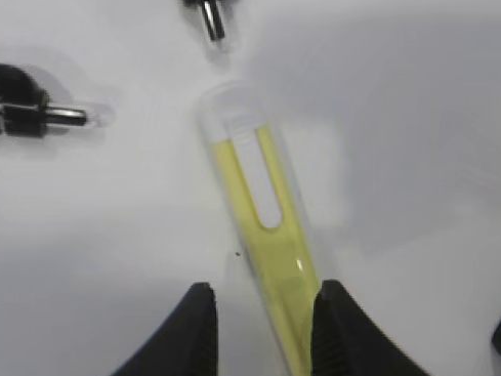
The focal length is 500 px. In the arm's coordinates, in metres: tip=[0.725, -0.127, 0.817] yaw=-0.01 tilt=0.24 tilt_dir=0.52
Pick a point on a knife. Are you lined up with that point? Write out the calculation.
Knife: at (261, 222)
Spot straight below the gripper: (251, 270)
Error right in the picture ≈ 0.003 m
Error up in the picture ≈ 0.014 m
Picture right, in the arm's axes = (cos(yaw), sin(yaw)) = (cos(-0.01), sin(-0.01)) = (1.000, -0.010)
Picture up, in the arm's axes = (-sin(yaw), cos(yaw)) = (0.010, 1.000)
Move = error right × picture right + error up × picture up = 0.003 × (1.000, -0.010) + 0.014 × (0.010, 1.000) = (0.003, 0.014) m
Goal = tip + move = (0.725, -0.127) + (0.003, 0.014) = (0.728, -0.113) m
Length of the move = √(0.003² + 0.014²) = 0.014 m
Lined up (within 0.02 m)? 0.014 < 0.02, so yes
